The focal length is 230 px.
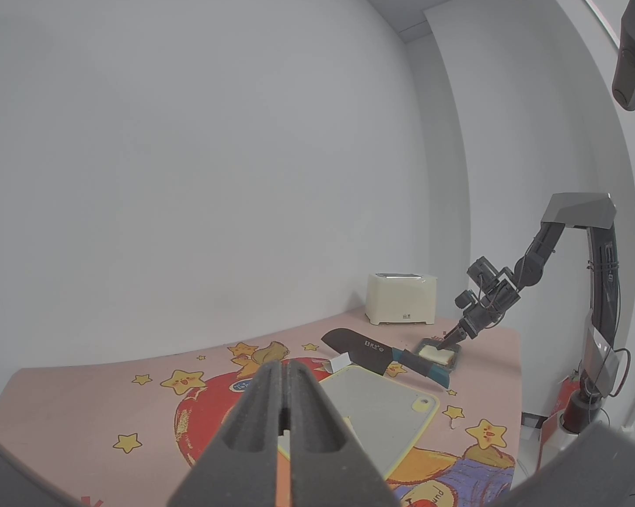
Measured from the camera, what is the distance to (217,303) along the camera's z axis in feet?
1.653

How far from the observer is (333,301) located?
82.1 cm

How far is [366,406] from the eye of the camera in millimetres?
329

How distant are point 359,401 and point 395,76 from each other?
1.782 metres

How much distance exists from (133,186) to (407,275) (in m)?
0.847

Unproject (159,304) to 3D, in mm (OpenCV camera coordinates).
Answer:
(-331, 112, 403)

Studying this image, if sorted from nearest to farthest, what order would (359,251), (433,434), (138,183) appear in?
(433,434) < (138,183) < (359,251)

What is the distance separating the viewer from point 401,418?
0.296m

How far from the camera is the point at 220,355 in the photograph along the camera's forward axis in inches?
18.10

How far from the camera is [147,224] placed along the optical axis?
38.1 centimetres

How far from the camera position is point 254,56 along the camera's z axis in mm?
540

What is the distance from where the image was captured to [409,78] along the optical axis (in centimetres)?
150.8

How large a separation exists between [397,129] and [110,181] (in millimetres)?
1381

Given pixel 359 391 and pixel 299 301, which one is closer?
pixel 359 391

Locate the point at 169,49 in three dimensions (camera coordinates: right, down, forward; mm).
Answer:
(-342, -513, 359)

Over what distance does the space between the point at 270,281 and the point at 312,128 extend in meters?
0.528

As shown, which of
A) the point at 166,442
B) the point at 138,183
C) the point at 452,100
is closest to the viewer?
the point at 166,442

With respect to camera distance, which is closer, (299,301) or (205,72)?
(205,72)

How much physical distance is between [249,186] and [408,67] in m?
1.924

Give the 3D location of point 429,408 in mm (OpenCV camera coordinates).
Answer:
(189, 249, 316)

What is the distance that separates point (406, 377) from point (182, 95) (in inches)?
31.42

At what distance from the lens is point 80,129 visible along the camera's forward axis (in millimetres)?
257
